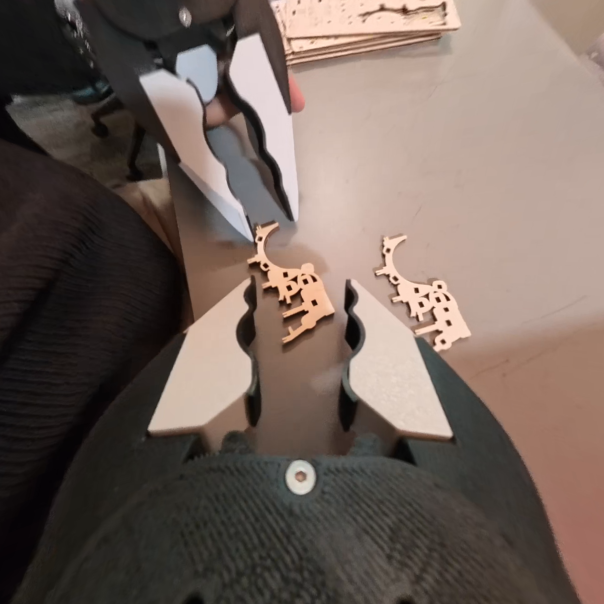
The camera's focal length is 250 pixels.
Operator: how far away is point (x=10, y=444) from the camera in this shot
Robot: 142 millimeters
Operator: checking depth order, point (x=373, y=299) or point (x=575, y=301) nearer the camera?
Robot: point (x=373, y=299)
Operator: What distance is point (x=140, y=21) from the camera at?
Robot: 122 millimeters
Operator: What depth does the camera see point (x=514, y=531) at?
Robot: 46 millimeters
Operator: depth from camera for point (x=251, y=164)
Robot: 216 millimeters
Operator: So how far away from us is point (x=128, y=368) in this picture?
Robot: 197 millimeters
Operator: Next, the distance between point (x=514, y=531) and point (x=140, y=21).
Robot: 225 millimeters
